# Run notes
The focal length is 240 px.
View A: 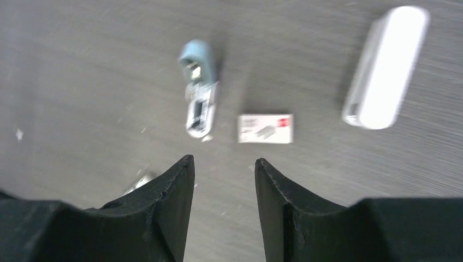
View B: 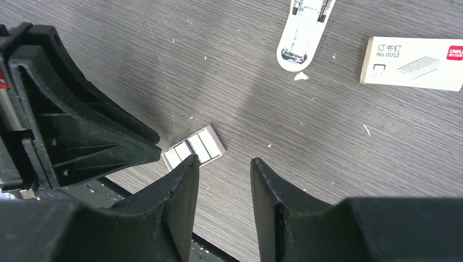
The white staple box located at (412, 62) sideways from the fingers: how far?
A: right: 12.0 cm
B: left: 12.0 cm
A
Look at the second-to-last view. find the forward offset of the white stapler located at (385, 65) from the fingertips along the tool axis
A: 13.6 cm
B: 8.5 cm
B
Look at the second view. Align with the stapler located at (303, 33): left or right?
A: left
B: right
B
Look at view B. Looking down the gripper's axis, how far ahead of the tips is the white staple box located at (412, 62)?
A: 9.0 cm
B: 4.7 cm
B
